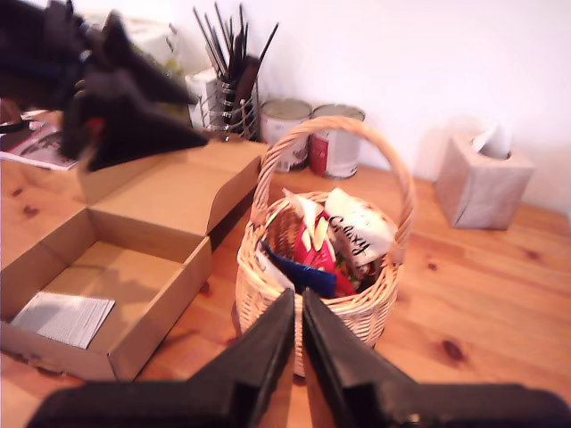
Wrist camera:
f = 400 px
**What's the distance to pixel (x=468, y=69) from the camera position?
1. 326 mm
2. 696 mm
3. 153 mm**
2. 696 mm

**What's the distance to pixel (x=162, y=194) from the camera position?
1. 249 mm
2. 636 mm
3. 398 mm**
2. 636 mm

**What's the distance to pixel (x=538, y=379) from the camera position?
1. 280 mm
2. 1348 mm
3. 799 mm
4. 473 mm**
4. 473 mm

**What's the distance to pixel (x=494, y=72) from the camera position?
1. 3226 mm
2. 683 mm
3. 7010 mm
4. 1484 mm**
2. 683 mm

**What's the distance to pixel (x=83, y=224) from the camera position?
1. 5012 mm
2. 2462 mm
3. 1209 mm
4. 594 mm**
4. 594 mm

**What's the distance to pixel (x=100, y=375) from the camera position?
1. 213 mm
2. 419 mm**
2. 419 mm

